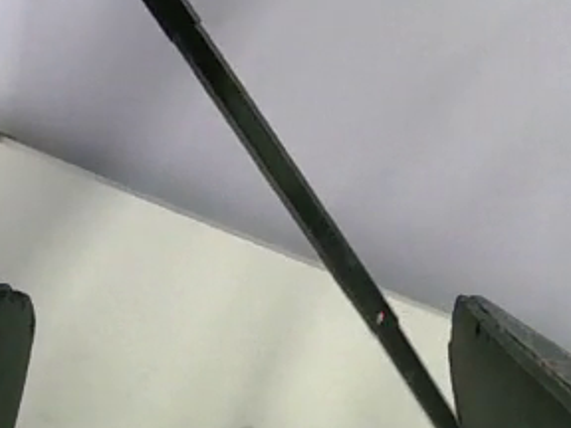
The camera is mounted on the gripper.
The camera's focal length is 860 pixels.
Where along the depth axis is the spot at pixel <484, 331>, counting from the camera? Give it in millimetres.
125mm
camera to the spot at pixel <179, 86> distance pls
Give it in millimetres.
751mm
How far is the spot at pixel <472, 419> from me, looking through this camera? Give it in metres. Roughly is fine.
0.13m
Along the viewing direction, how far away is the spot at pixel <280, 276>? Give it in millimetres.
753mm
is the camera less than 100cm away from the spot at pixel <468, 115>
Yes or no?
Yes
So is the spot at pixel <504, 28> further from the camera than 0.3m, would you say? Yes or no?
Yes
